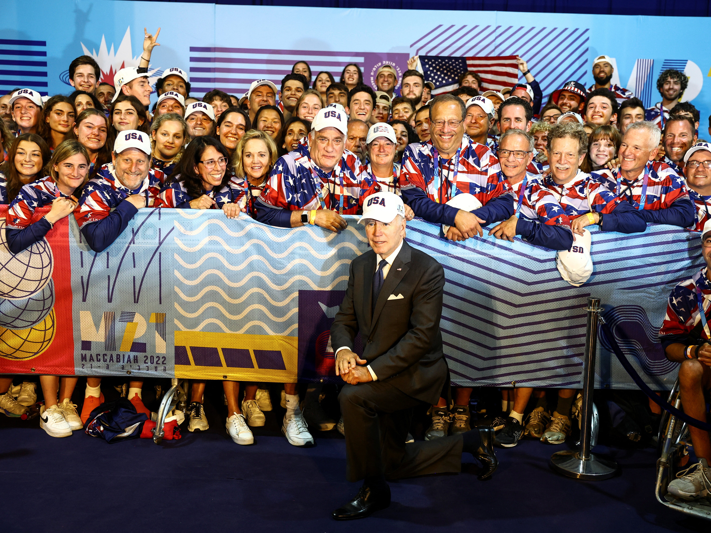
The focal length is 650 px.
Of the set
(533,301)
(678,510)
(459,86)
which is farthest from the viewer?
(459,86)

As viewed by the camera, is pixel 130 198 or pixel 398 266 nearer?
pixel 398 266

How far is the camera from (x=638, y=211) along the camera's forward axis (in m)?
4.56

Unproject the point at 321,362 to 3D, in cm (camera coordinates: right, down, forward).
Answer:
(-24, 68, 463)

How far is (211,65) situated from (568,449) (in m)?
8.18

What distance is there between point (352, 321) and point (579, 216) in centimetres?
181

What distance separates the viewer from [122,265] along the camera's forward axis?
4.55 m

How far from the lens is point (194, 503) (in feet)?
12.3

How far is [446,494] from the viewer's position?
3896mm

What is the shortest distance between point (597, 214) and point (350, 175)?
1799mm

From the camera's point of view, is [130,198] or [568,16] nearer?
[130,198]

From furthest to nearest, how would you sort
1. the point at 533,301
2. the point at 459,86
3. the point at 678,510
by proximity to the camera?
the point at 459,86
the point at 533,301
the point at 678,510

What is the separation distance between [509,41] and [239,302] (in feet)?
24.4

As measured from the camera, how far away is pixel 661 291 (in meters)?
4.51

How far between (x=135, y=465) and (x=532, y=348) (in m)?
2.75

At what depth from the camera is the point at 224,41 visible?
10.3 meters

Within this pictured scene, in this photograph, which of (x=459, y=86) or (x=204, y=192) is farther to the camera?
(x=459, y=86)

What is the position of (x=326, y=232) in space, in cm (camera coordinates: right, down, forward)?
(-20, -23, 450)

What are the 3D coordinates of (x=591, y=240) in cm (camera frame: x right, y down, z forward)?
(161, -18, 443)

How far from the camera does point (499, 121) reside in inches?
251

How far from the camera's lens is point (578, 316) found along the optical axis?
4506 mm

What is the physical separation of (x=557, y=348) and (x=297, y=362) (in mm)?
1826

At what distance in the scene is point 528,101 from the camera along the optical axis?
20.9 ft
